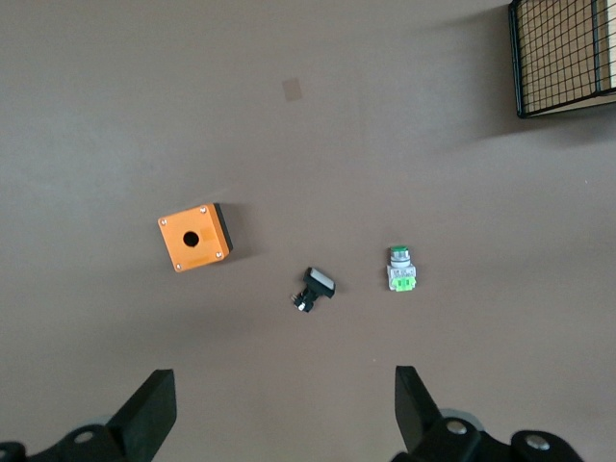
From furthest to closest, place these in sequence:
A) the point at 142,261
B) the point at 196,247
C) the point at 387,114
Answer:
the point at 142,261 > the point at 387,114 > the point at 196,247

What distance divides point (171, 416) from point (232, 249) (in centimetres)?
42.9

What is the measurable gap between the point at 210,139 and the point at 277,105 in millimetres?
109

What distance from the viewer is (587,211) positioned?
1.831 ft

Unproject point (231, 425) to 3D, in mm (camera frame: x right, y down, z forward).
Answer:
(-132, 317, 617)

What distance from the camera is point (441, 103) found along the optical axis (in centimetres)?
53.4

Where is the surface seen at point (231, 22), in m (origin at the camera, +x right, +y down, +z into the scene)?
(-0.111, -0.297, 0.517)

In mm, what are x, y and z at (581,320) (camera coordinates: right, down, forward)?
(429, 136, 586)

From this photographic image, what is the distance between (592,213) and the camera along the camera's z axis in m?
0.559

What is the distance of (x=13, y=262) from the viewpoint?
57.2 cm

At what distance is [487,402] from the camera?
60.9 cm

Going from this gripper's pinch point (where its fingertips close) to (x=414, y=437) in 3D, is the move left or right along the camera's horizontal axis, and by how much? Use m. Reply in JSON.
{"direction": "right", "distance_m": 0.044}

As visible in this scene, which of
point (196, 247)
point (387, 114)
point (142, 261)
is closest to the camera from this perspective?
point (196, 247)

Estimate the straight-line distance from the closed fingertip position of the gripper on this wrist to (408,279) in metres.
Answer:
0.413

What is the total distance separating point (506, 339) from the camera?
1.939 ft

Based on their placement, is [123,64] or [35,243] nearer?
[123,64]

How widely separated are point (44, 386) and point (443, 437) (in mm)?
716

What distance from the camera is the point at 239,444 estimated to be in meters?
0.622

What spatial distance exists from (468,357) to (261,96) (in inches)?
20.26

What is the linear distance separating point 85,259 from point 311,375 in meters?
0.398

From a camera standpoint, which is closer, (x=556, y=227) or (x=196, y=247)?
(x=196, y=247)

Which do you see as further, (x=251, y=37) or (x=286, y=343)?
(x=286, y=343)

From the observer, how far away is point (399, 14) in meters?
0.516

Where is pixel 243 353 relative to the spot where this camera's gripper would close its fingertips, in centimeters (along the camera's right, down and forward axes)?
(-9.7, 12.7, 43.2)

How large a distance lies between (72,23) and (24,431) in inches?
25.45

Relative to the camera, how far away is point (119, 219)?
561 millimetres

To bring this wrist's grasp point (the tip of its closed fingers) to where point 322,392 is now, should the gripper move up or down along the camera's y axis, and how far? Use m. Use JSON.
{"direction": "down", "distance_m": 0.194}
